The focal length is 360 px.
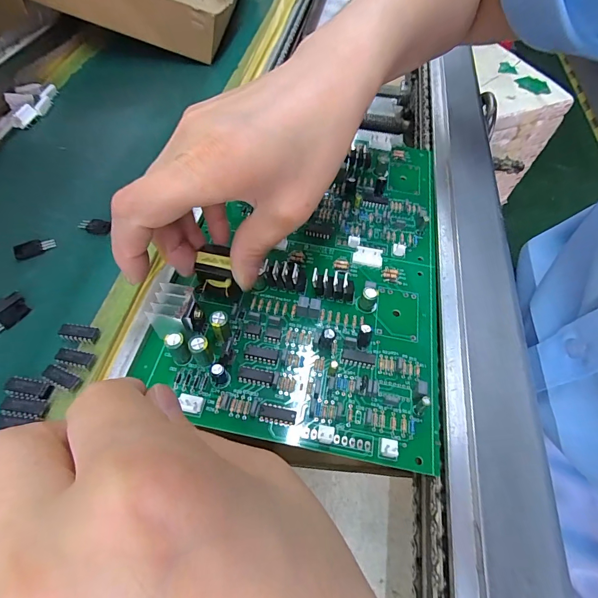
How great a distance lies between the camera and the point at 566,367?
0.205m

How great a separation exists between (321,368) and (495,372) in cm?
9.3

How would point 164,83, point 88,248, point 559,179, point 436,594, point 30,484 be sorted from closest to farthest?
point 30,484 < point 436,594 < point 88,248 < point 164,83 < point 559,179

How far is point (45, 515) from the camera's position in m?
0.069

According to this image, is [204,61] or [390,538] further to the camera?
[204,61]

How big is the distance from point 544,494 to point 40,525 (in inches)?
7.65

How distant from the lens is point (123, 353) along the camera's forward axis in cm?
19.2

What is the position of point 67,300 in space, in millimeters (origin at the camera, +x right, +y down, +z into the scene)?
(-132, 1, 205)

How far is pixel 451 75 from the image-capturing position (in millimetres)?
344

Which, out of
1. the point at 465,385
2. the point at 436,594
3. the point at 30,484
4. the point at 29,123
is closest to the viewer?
the point at 30,484

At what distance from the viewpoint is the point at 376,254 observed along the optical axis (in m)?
0.238

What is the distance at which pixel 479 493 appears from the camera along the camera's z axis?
6.42 inches

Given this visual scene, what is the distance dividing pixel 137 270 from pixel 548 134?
114.4 cm

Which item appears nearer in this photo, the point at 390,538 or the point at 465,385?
the point at 465,385

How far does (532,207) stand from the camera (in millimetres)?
1540

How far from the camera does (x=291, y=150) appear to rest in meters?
0.153

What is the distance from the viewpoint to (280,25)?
0.418m

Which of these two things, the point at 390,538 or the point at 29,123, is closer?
the point at 390,538

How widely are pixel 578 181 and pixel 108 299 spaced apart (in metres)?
1.912

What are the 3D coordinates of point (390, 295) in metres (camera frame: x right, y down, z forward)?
(0.059, -0.002, 0.229)

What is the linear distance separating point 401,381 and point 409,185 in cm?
16.8

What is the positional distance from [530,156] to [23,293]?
1.205 m

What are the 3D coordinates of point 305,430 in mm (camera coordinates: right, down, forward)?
(3, 67, 181)
